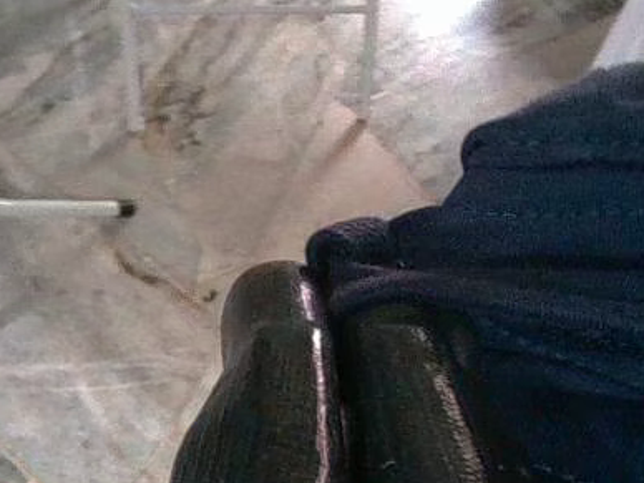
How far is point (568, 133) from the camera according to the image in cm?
8.8

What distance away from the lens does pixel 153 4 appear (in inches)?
48.92

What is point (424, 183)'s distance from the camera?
112.1cm

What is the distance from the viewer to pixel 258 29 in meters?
1.256

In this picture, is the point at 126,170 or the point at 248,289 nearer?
the point at 248,289

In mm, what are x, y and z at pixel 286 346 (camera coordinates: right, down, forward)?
(-4, 11, 69)

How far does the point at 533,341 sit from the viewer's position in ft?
0.271

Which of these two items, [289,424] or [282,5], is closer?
[289,424]

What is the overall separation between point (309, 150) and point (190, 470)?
41.59 inches

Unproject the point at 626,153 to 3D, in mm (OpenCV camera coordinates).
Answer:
(36, -10, 83)

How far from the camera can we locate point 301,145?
110.5 cm

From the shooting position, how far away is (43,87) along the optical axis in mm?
1067

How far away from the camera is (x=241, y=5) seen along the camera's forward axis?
4.229ft

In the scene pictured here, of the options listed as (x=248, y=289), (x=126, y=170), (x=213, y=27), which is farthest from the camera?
(x=213, y=27)

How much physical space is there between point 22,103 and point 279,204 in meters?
0.435

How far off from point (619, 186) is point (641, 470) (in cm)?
3.5

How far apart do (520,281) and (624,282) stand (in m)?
0.012

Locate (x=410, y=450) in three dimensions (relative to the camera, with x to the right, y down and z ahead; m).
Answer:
(0.008, 0.019, 0.060)

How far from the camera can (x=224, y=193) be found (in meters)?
1.014

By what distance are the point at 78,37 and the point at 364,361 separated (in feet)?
3.982

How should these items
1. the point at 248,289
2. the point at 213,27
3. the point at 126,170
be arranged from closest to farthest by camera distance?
the point at 248,289 < the point at 126,170 < the point at 213,27

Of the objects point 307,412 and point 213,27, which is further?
point 213,27
